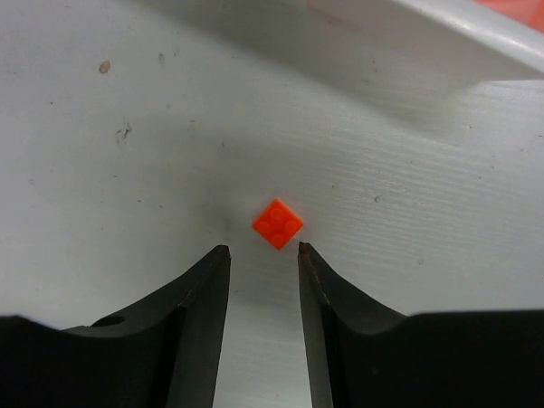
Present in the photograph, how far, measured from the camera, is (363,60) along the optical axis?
0.135 m

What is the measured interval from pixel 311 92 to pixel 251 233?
6.4cm

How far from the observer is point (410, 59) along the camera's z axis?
0.134 m

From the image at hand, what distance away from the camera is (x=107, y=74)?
146 mm

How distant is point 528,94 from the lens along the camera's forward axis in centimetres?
13.2

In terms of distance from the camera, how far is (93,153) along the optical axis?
155 mm

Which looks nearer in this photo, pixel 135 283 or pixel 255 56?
pixel 255 56

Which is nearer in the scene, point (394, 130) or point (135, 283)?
point (394, 130)

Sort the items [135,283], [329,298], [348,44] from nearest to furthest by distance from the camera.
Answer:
[329,298] → [348,44] → [135,283]

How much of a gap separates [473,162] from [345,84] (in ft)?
0.195

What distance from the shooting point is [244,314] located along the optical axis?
0.165 metres

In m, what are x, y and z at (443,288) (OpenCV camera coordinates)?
(0.074, 0.036, 0.153)

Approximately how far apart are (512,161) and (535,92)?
0.086 ft

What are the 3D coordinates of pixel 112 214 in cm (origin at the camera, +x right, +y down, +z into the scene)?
(-7.1, 0.5, 16.0)

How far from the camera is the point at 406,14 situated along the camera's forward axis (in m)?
0.126

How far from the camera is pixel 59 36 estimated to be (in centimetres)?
14.5

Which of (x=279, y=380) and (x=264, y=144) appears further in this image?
(x=279, y=380)

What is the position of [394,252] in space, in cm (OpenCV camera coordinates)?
(5.2, 2.1, 15.1)

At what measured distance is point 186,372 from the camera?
0.076 metres

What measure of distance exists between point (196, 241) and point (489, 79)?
0.134 m

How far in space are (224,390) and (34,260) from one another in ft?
0.365

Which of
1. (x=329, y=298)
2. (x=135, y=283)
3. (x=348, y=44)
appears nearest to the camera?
(x=329, y=298)

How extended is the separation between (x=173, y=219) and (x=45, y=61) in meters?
0.084
